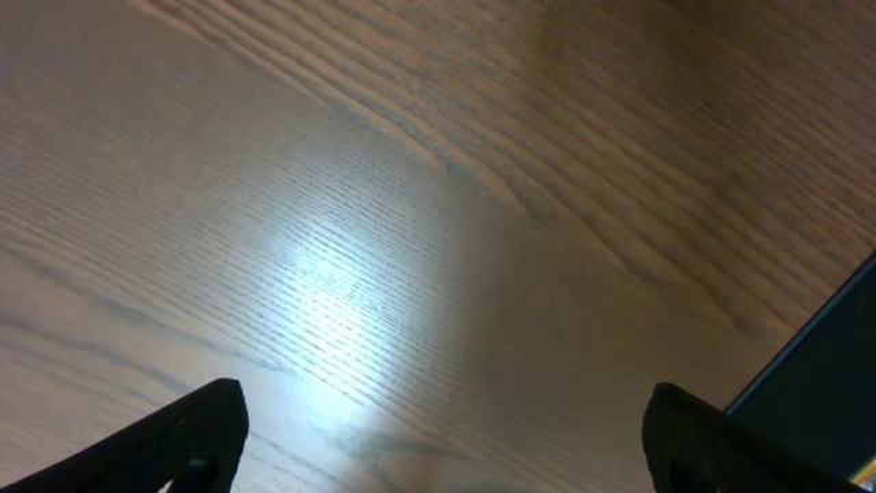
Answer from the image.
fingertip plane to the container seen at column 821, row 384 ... 135 millimeters
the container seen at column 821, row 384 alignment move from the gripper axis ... 234 millimeters right, 122 millimeters down
